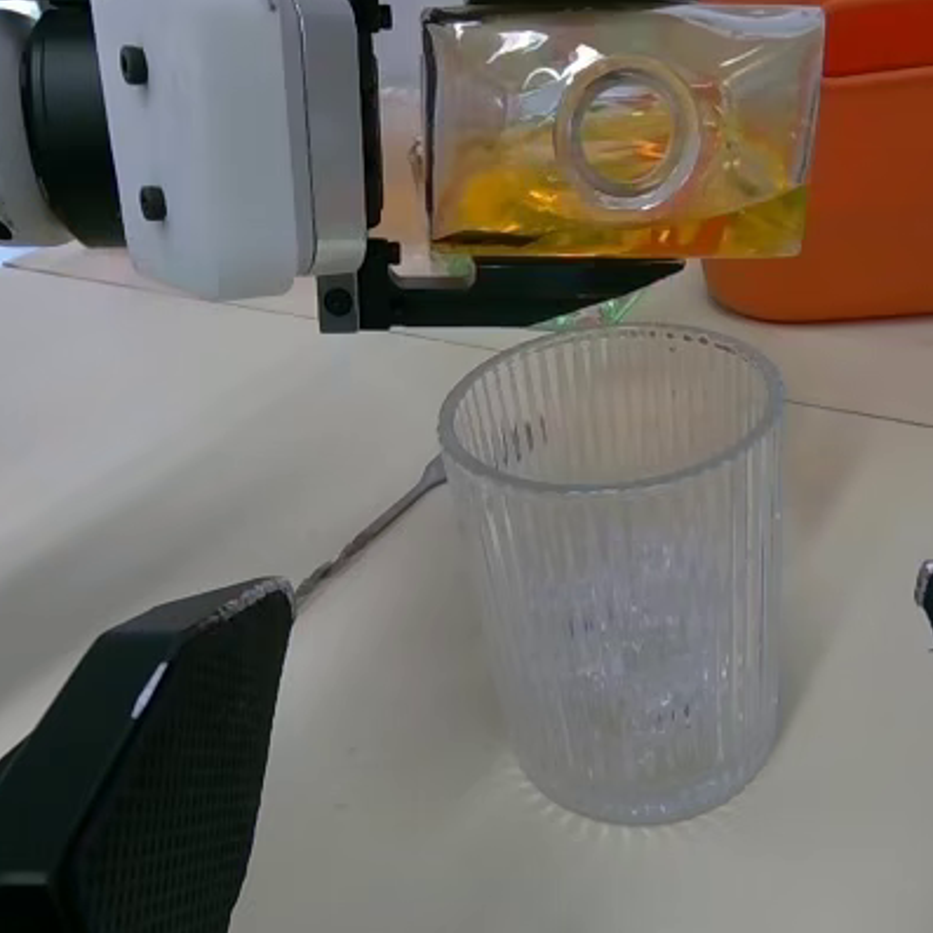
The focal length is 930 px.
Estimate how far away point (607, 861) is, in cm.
20.3
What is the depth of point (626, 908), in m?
0.192
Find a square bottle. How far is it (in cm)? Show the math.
Position in the image: (616, 156)
Opposite edges: (424, 130), (811, 130)
Span in pixels = 811 − 424 = 387 px
Real span ≈ 7.5 cm
Depth = focal length × real span ÷ span in pixels = 930 × 7.5 ÷ 387 = 18.0 cm
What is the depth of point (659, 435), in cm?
20.8
